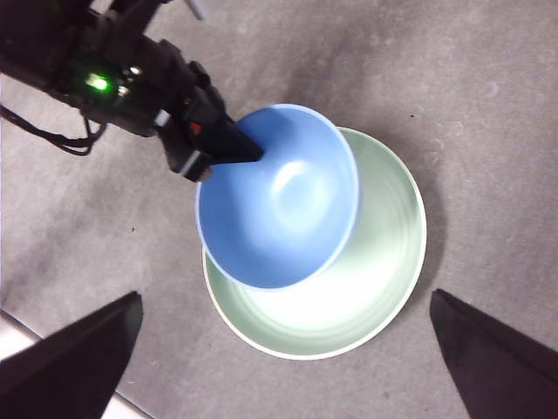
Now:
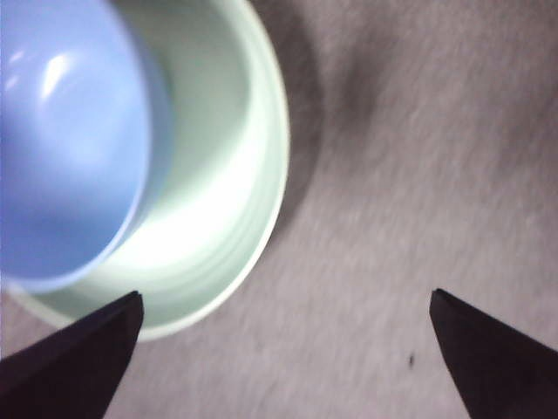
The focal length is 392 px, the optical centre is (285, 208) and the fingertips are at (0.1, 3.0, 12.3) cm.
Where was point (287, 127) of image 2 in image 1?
[425, 237]
